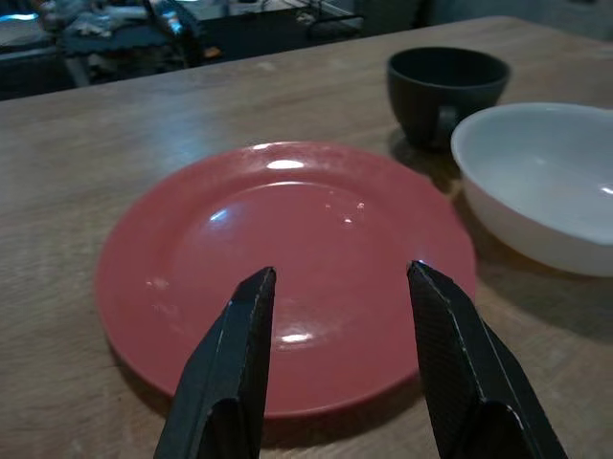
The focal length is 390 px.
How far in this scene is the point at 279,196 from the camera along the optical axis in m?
0.282

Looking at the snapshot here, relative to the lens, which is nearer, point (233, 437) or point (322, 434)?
point (233, 437)

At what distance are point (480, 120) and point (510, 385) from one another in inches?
9.67

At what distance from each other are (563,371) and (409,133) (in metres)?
0.216

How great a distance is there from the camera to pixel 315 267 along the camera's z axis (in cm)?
23.3

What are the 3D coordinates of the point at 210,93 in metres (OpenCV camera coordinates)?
(-0.113, -0.153, 0.442)

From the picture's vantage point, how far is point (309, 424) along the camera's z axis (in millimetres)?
172

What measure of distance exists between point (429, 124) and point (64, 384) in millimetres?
291

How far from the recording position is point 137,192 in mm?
292

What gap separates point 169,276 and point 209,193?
7.5 centimetres

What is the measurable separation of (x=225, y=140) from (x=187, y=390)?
12.33 inches

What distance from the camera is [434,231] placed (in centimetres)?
24.5

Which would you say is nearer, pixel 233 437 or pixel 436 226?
pixel 233 437

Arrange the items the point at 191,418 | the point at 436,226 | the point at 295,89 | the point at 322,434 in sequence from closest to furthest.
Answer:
the point at 191,418
the point at 322,434
the point at 436,226
the point at 295,89

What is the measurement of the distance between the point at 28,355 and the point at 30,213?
0.125 metres

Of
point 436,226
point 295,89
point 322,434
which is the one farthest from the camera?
point 295,89

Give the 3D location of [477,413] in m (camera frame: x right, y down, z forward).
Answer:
(0.028, 0.031, 0.065)

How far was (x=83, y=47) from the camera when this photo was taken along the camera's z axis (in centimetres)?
127.6

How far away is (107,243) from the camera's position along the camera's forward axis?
0.238 m

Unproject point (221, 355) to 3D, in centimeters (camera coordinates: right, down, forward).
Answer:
(-1.6, 2.3, 7.1)

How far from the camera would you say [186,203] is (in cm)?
26.6

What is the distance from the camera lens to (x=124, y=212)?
0.276 meters
